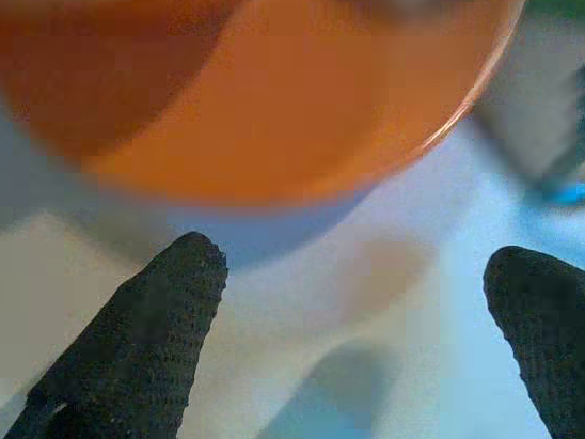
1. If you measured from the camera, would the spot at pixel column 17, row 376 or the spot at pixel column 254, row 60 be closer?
the spot at pixel column 17, row 376
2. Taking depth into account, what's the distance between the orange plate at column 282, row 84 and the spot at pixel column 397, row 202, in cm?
6 cm
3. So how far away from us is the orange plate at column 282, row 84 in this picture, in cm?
15 cm
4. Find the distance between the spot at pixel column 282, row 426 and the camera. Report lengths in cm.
12 cm
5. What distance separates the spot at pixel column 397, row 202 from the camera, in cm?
14 cm
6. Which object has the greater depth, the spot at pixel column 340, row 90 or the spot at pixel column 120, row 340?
the spot at pixel column 340, row 90
